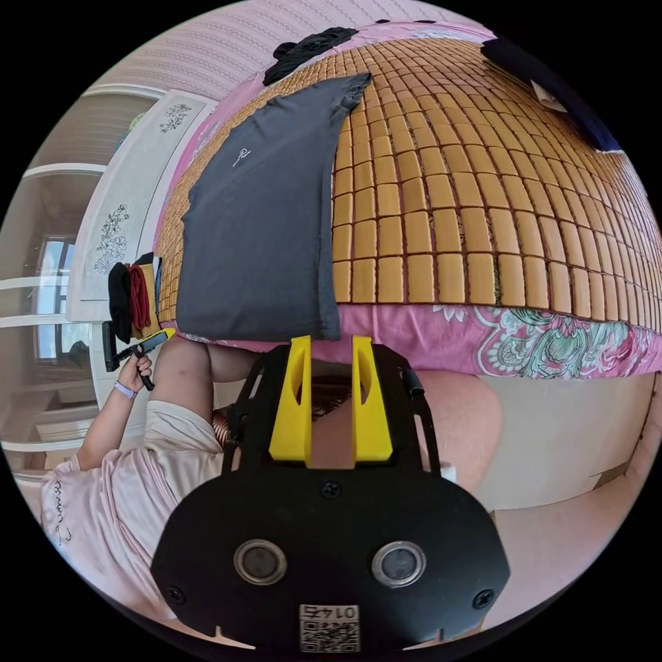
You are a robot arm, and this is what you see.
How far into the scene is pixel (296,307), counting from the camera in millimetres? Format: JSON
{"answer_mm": 199}
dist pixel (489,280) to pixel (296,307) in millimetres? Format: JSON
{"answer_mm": 177}
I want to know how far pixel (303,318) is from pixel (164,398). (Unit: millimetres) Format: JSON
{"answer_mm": 438}
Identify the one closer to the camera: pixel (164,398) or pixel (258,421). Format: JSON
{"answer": "pixel (258,421)"}
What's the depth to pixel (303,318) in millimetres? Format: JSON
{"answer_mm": 197}
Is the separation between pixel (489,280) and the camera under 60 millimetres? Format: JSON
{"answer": false}
